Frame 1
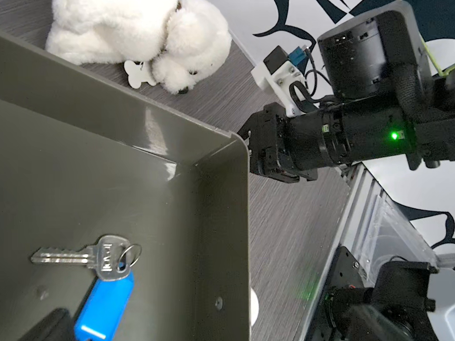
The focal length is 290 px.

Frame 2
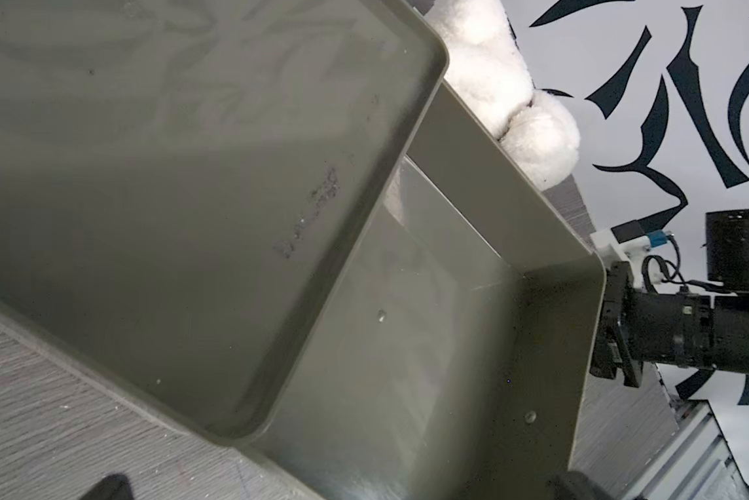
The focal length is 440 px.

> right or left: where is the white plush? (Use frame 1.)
left
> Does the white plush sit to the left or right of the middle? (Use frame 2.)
right
